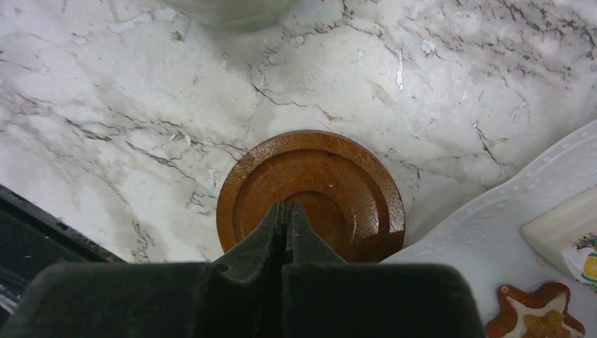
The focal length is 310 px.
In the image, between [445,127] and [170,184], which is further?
[170,184]

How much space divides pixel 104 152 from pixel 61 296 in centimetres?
18.7

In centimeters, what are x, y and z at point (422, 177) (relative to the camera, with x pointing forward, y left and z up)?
(17.5, -7.0, -0.4)

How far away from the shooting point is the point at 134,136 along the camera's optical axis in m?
0.185

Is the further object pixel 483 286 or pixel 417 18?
pixel 483 286

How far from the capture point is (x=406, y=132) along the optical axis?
0.169 m

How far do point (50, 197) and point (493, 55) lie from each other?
0.280m

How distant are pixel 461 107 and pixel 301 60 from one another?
0.090m

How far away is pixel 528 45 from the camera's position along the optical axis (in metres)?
0.154

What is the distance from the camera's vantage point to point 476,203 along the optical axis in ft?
0.501

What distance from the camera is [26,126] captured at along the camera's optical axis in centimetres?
19.0

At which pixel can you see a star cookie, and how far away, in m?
(538,320), 0.173 m

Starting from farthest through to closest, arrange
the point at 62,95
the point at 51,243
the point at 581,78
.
the point at 51,243 → the point at 62,95 → the point at 581,78

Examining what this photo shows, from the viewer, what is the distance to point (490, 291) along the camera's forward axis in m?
0.183

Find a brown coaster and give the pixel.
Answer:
(352, 176)

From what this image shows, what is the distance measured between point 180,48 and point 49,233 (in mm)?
159

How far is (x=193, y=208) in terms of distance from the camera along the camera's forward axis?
19.3 cm

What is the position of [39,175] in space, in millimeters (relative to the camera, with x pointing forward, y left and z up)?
(197, 170, -3)

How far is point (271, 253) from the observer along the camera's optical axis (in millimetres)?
86
